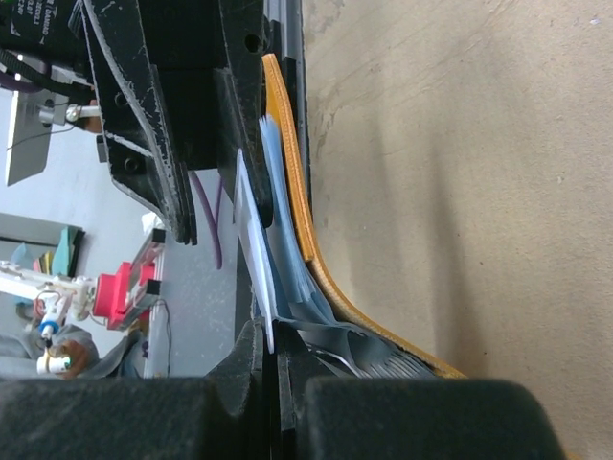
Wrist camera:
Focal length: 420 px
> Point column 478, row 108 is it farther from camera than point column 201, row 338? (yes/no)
No.
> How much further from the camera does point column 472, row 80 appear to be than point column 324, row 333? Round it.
Roughly 0.09 m.
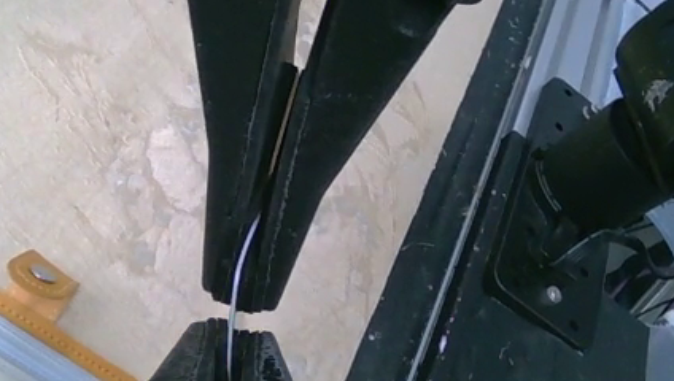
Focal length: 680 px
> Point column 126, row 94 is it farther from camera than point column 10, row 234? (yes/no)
Yes.
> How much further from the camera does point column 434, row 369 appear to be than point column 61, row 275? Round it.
Roughly 0.09 m.
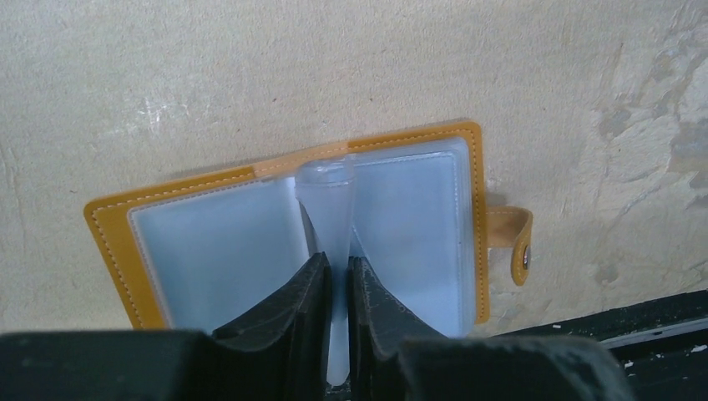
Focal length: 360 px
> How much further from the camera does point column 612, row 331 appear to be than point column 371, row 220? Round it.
Roughly 0.05 m.
